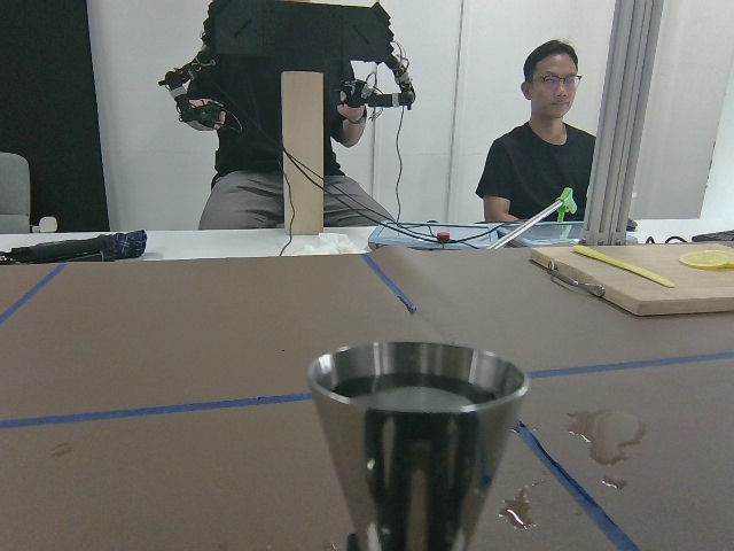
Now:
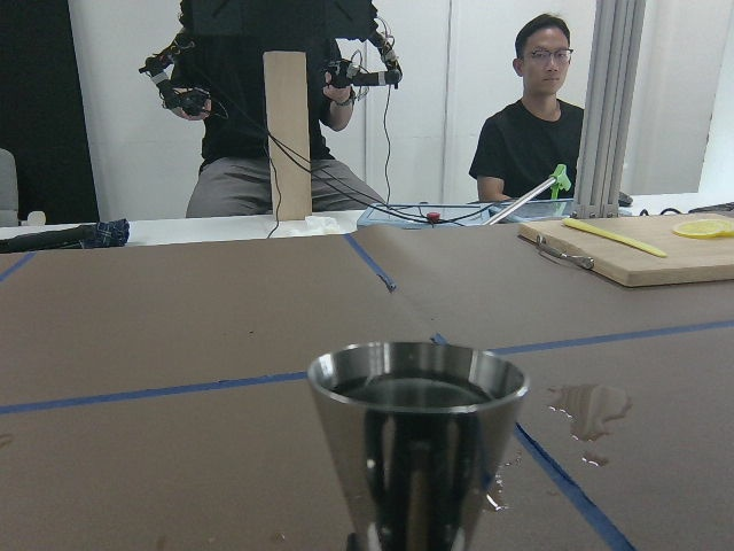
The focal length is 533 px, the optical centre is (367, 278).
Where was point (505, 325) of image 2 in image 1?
[522, 350]
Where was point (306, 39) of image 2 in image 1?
[323, 60]
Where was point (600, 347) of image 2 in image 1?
[614, 374]
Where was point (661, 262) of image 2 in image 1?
[669, 292]
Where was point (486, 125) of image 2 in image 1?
[494, 146]
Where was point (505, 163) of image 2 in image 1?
[512, 184]
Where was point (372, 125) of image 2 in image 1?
[381, 142]
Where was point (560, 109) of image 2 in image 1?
[566, 133]
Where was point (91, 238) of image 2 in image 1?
[110, 248]
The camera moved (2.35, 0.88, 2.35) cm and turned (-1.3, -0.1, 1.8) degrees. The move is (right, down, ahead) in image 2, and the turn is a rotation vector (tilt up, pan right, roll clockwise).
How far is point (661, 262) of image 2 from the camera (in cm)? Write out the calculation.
Same point in image 1: (669, 292)
Lens distortion: small
With the camera's turn undone = (669, 292) rotated by (1.3, 0.1, -1.8) degrees = (670, 270)
Disparity in x = 670 - 661 = 9 px, too small to triangulate
Depth ~ 56.7 cm
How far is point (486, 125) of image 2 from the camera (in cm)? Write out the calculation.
Same point in image 1: (494, 146)
Lens distortion: small
With the camera's turn undone = (494, 146) rotated by (1.3, 0.1, -1.8) degrees = (491, 129)
Disparity in x = 491 - 486 = 5 px, too small to triangulate
Depth ~ 195.4 cm
